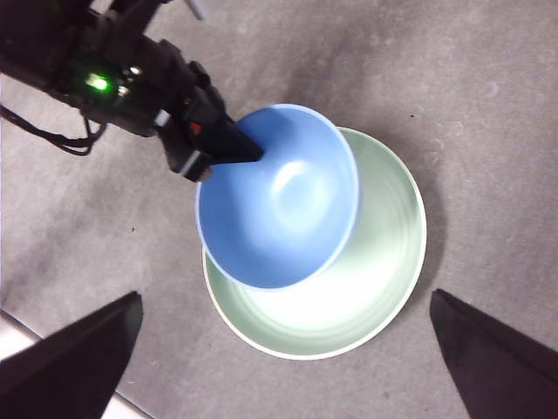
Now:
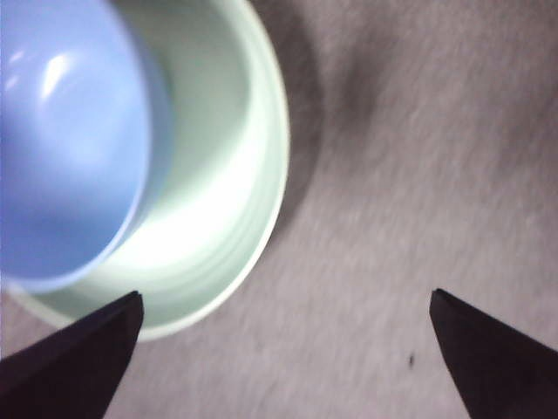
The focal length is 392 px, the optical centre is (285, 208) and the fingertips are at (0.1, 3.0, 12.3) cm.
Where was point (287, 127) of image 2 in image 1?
[425, 237]
